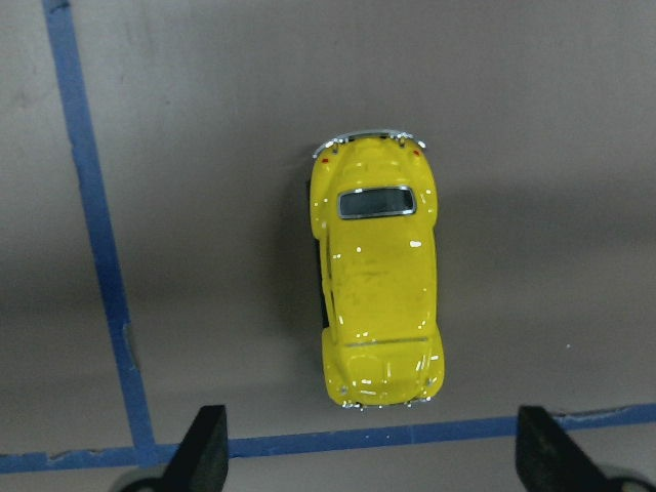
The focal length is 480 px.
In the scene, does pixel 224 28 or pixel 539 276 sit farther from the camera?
pixel 539 276

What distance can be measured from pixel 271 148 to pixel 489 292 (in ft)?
0.36

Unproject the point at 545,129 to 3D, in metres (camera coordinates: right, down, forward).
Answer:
(0.083, -0.046, 0.185)

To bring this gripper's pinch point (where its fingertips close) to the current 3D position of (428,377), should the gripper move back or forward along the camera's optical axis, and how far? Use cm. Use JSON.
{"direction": "forward", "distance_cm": 2.1}

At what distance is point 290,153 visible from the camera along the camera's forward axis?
0.19 meters

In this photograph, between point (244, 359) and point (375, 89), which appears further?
point (244, 359)

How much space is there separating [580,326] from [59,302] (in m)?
0.22

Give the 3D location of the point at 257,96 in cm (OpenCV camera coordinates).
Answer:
(-2.8, -5.8, 18.2)

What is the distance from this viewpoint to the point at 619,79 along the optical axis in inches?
7.09

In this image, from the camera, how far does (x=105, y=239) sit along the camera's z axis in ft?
0.64

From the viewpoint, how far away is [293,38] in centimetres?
17.7

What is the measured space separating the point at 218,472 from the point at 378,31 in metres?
0.16

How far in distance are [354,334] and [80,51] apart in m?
0.15

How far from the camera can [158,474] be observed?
0.22 metres

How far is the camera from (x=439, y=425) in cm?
21.7

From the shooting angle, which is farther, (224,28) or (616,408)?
(616,408)

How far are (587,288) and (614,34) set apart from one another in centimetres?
10.0

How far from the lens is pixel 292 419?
216 millimetres

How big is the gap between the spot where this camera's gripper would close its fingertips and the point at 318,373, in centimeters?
5.3

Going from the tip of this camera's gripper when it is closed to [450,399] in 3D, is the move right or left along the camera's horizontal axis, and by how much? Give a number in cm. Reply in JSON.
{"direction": "right", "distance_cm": 4.1}

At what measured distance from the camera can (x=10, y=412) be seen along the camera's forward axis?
0.21 m

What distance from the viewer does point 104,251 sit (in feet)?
0.65

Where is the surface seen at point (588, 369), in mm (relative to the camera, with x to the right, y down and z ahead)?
(114, 54, 210)

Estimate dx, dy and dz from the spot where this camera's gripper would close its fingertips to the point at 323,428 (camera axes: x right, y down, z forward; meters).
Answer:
(-0.016, 0.025, 0.057)
